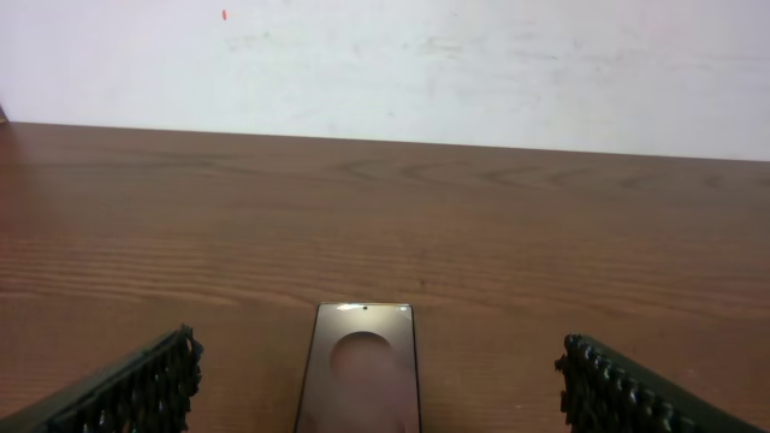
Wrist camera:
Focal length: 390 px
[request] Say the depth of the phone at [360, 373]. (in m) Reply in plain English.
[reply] Around 0.272 m.
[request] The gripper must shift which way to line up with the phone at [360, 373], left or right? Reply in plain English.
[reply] My answer: left.
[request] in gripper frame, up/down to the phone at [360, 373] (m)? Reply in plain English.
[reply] Jog 0.146 m down.
